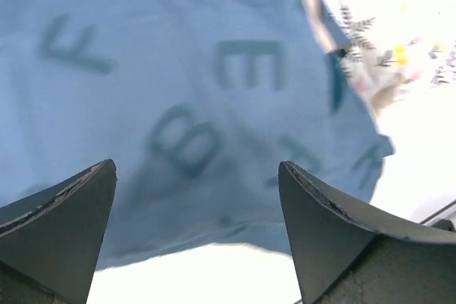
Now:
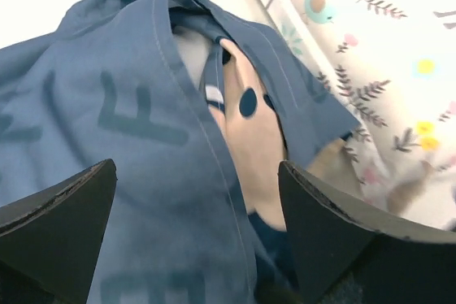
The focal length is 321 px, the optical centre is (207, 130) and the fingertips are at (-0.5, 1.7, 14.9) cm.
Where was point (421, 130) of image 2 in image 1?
[396, 51]
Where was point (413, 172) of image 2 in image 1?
[390, 81]
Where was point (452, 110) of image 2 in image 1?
[417, 39]
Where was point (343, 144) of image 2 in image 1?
[341, 65]
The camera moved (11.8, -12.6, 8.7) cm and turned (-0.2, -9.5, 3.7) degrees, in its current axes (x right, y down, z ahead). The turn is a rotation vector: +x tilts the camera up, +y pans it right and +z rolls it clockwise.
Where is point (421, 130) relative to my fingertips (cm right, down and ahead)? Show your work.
Match in image 1: (396, 51)
Lens distortion: small
With the camera's turn undone = (396, 51) rotated by (0.2, 9.5, -3.7) degrees = (470, 25)
Disparity in y = 25 - 130 = -105 px
Pixels from centre = 25 - 130 = -105 px
Depth = (focal length × move down - pixels from centre × move ahead) / disparity = (321 × (-12.6) - (-105) × 8.7) / (-105) = (-4044.6 - (-913.5)) / (-105) = -3131.1 / (-105) = 29.8 cm
Right of the camera ≈ 20.1 cm
Down from the camera ≈ 0.0 cm
Offset = (right, down, depth) - fingertips = (20.1, 0.0, 29.8) - (-0.5, 1.7, 14.9) = (20.6, -1.7, 14.9) cm
If I closed now, would that point be between the fingertips? no
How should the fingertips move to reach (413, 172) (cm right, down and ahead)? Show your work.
Match in image 1: (390, 81)
Lens distortion: small
With the camera's turn undone = (390, 81) rotated by (0.2, 9.5, -3.7) degrees = (465, 59)
Disparity in y = 59 - 172 = -113 px
Pixels from centre = 59 - 130 = -71 px
Depth = (focal length × move down - pixels from centre × move ahead) / disparity = (321 × (-12.6) - (-71) × 8.7) / (-113) = (-4044.6 - (-617.7)) / (-113) = -3426.9 / (-113) = 30.3 cm
Right of the camera ≈ 19.7 cm
Down from the camera ≈ 4.0 cm
Offset = (right, down, depth) - fingertips = (19.7, 4.0, 30.3) - (-0.5, 1.7, 14.9) = (20.2, 2.3, 15.4) cm
If I closed now, would that point be between the fingertips? no
